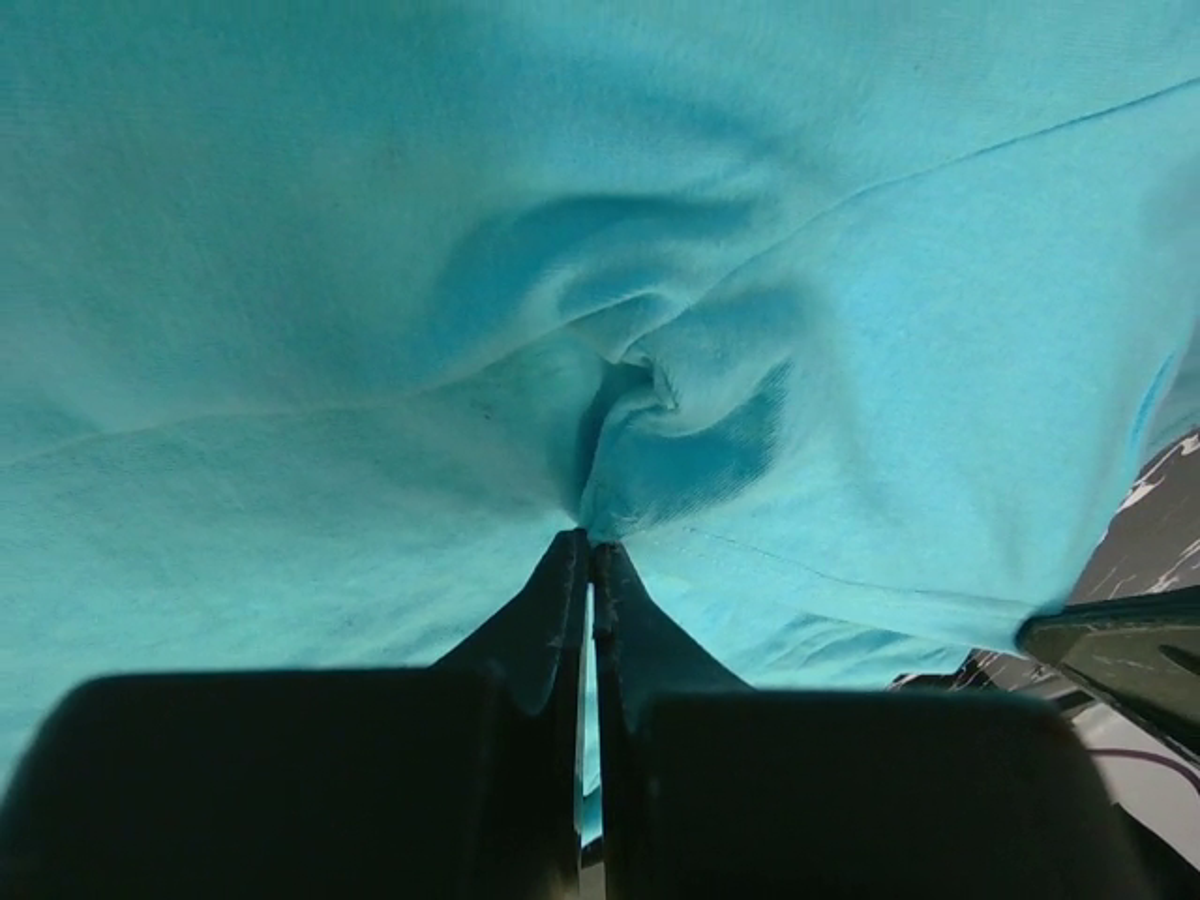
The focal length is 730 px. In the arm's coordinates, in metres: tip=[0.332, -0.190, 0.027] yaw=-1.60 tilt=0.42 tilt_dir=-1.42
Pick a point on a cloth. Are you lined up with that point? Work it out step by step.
Cloth: pixel (807, 299)
Where the gripper would land: (576, 519)
Offset right in the image ~ 0.045 m
Offset up in the image ~ 0.044 m
Image right, in the arm's axes = (cos(yaw), sin(yaw)) = (cos(-1.60), sin(-1.60)) = (-0.029, -1.000)
Image up, in the arm's axes = (-sin(yaw), cos(yaw)) = (1.000, -0.029)
Move = offset right * image right + offset up * image up = 0.045 * (-0.029, -1.000) + 0.044 * (1.000, -0.029) = (0.043, -0.046) m
Goal = tip + move = (0.332, -0.190) + (0.043, -0.046) = (0.375, -0.236) m
Distance to move = sqrt(0.043**2 + (-0.046)**2) = 0.063 m
Lined up (within 0.02 m)? 0.063 >= 0.02, so no
